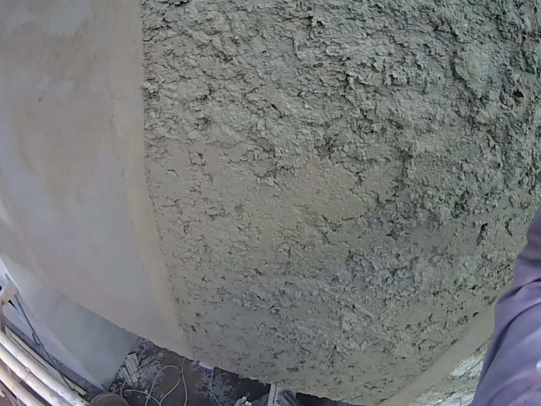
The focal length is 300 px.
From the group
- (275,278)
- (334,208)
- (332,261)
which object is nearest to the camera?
(334,208)

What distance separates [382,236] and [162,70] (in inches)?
19.57

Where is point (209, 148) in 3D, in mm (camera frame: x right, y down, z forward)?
(-110, -100, 525)

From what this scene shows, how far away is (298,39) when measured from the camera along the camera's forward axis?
37.5 centimetres

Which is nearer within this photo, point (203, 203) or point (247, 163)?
point (247, 163)

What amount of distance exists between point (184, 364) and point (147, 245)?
4289 mm

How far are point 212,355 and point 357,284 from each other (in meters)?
0.727

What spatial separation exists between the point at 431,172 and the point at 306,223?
0.817ft

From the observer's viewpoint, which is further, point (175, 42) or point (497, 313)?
point (175, 42)

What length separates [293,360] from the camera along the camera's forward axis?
0.881 m

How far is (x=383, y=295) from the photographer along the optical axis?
1.959ft

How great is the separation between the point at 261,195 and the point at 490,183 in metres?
0.414

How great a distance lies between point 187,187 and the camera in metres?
0.591

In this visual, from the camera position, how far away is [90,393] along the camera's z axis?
3.425 meters

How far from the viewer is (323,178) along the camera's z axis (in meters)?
0.494

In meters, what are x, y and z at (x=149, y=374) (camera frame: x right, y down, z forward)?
(-1.910, 2.579, 3.708)

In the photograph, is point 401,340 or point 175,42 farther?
point 401,340

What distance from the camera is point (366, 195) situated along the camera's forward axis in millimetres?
489

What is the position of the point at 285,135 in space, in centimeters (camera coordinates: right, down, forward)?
(2.4, -10.8, 46.7)

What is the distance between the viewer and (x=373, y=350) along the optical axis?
0.726 m

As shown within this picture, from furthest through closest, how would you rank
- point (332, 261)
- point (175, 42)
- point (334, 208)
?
point (332, 261) > point (334, 208) > point (175, 42)

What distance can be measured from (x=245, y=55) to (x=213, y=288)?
0.585 meters

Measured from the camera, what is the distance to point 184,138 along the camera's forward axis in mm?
525
